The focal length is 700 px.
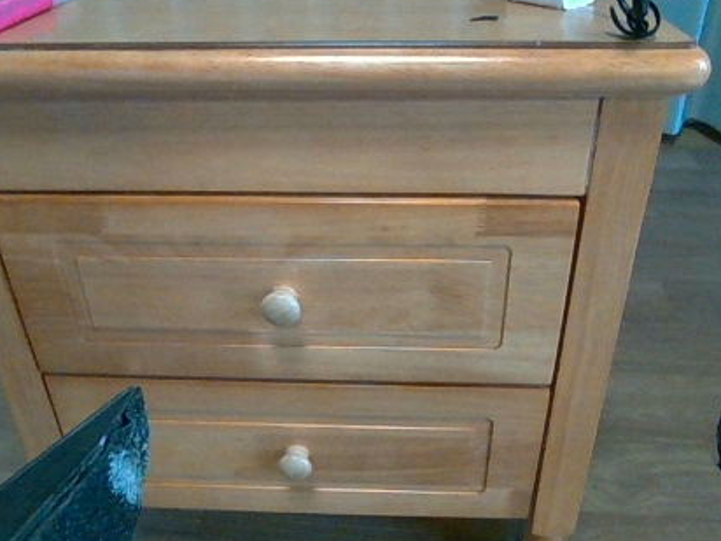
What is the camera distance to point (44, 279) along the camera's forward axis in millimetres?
468

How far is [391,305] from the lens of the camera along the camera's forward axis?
1.518 ft

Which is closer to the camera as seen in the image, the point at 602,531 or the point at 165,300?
the point at 165,300

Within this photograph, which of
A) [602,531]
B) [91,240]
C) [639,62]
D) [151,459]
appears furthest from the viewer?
[602,531]

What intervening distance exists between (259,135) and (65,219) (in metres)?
0.143

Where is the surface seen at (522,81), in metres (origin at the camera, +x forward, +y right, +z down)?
(0.366, 0.086, -0.100)

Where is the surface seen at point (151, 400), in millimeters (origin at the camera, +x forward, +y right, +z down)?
(525, -157, 97)

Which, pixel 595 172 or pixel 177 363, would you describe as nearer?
pixel 595 172

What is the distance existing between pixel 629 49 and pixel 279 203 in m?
0.215

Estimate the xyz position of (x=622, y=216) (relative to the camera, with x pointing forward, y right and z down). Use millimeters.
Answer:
(418, 158, -33)

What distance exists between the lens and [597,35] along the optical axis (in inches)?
14.62

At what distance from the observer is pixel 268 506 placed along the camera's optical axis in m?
0.587

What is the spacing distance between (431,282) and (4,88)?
27.7cm

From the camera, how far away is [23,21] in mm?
430

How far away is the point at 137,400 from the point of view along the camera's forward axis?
98mm

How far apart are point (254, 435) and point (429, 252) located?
0.210m

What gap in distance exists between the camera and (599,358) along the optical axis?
481mm

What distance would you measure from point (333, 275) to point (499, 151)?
5.21 inches

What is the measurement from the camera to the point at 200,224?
43.8cm

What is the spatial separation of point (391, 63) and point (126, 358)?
0.939ft

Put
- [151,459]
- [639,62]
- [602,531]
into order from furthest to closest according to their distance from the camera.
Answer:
[602,531]
[151,459]
[639,62]

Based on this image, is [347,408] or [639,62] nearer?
[639,62]

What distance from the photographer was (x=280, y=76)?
0.370m
